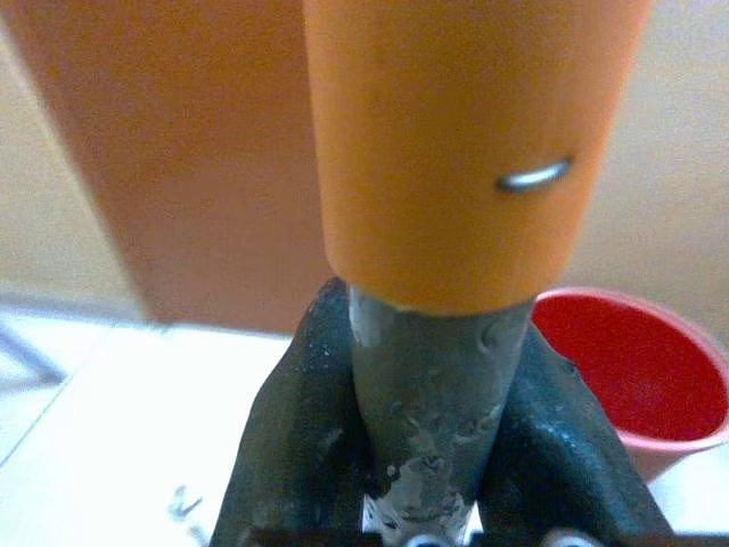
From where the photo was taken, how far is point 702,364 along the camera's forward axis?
65.7 centimetres

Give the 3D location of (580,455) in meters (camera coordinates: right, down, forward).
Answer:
(0.026, 0.022, 0.057)

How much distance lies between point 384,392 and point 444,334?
11 millimetres

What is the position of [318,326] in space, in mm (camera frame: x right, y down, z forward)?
(-8, 8, 70)

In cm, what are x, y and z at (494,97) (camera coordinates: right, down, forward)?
(1.3, -1.8, 4.7)

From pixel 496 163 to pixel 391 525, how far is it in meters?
0.056

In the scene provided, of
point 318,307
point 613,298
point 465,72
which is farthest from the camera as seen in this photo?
point 613,298

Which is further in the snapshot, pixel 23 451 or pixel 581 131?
pixel 23 451

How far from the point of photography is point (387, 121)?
0.166 feet

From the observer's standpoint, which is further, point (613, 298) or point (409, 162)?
point (613, 298)

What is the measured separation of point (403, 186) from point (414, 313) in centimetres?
1.7

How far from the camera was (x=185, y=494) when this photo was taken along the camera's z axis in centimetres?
81.6

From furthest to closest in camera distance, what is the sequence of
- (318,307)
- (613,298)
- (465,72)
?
(613,298)
(318,307)
(465,72)

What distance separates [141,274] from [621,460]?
1051 millimetres

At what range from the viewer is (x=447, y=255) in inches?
2.24

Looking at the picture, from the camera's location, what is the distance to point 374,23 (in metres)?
0.046

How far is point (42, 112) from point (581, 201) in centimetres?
93.8

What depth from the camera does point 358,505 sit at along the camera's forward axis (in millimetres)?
65

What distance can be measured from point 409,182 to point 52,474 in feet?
3.556

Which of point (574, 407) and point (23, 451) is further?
point (23, 451)

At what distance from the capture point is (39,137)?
0.791 meters

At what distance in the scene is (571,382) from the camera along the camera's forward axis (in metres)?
0.065

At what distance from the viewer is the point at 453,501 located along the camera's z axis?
6.9 centimetres
